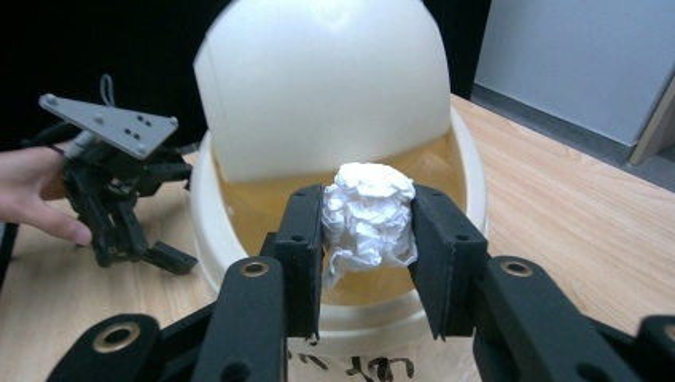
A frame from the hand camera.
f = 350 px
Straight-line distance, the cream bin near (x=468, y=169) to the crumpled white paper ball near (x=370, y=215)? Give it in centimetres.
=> 6.5 cm.
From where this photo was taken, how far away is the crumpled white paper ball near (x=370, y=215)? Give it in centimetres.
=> 9.2 cm.
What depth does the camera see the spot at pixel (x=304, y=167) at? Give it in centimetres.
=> 12.0 cm.
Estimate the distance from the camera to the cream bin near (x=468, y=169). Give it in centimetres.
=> 13.8 cm.
